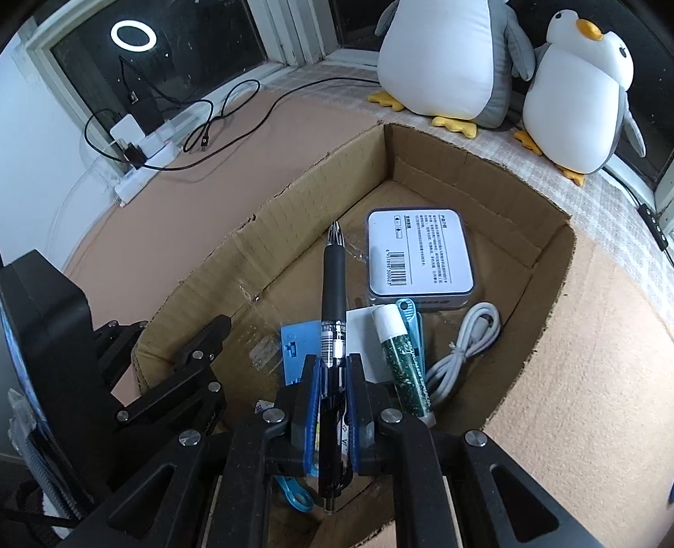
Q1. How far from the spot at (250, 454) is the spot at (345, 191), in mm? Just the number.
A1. 197

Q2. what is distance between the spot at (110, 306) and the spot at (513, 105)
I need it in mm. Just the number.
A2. 564

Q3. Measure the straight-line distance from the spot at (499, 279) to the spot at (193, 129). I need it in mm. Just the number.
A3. 521

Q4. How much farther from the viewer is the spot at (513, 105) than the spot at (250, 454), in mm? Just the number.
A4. 190

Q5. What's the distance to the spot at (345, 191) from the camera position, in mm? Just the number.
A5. 216

